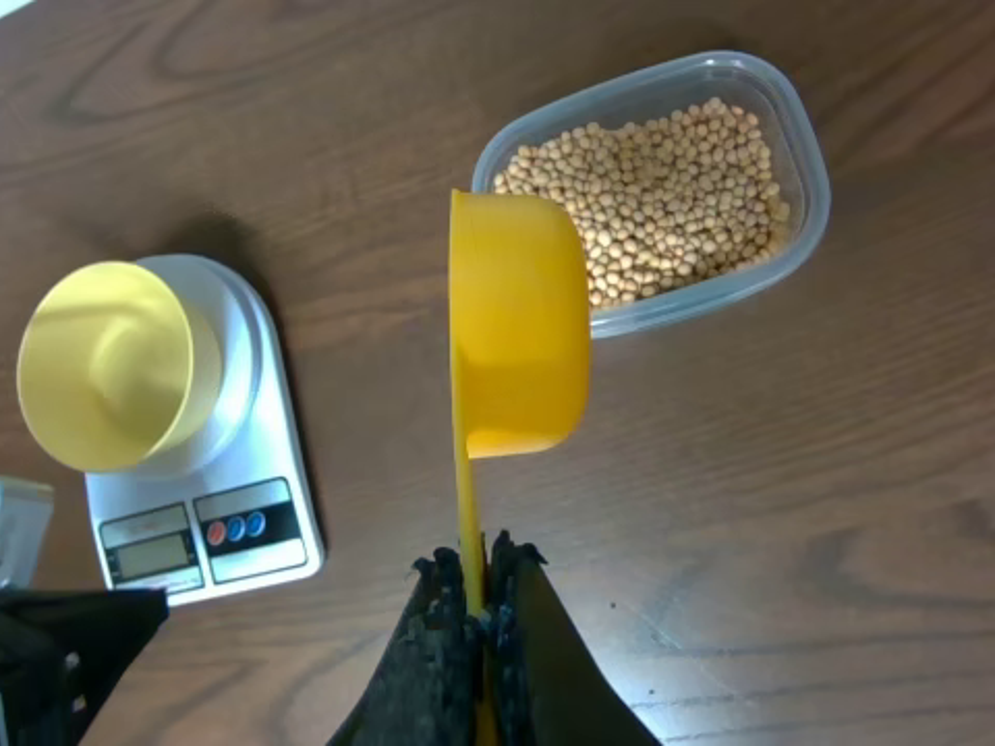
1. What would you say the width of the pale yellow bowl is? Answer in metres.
0.112
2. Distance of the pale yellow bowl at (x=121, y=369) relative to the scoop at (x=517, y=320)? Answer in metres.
0.378
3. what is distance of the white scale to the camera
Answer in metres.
0.420
